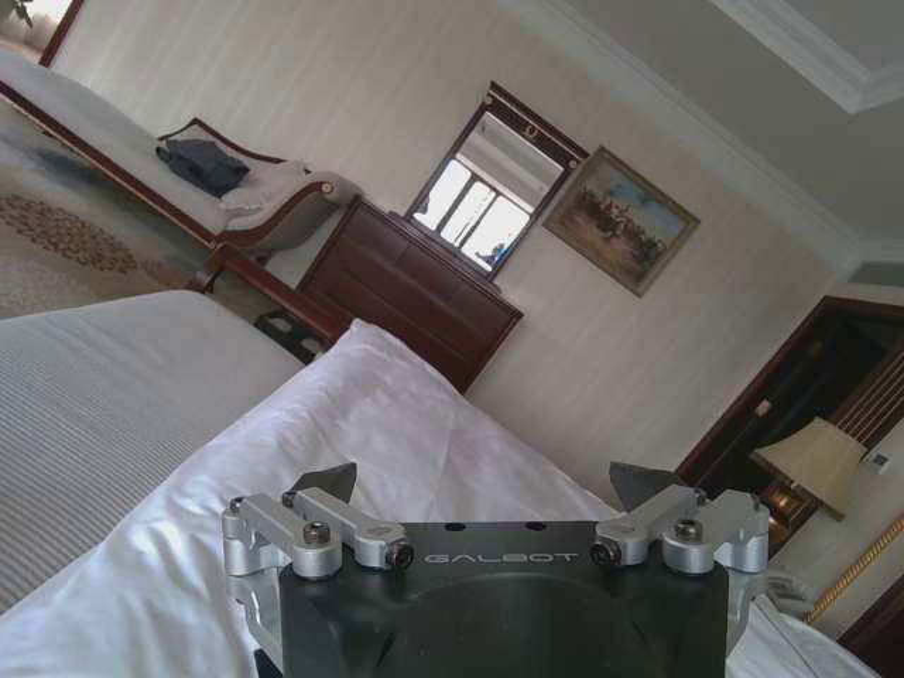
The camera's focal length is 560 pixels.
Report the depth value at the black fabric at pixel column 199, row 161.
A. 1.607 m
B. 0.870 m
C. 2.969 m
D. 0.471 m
C. 2.969 m

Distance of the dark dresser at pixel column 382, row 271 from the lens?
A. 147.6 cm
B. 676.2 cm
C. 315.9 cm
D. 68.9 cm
C. 315.9 cm

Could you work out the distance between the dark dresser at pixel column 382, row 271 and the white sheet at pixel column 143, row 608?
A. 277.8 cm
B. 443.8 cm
A. 277.8 cm

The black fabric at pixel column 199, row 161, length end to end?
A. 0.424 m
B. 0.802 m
A. 0.424 m

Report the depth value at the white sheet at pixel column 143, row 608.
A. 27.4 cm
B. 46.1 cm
B. 46.1 cm

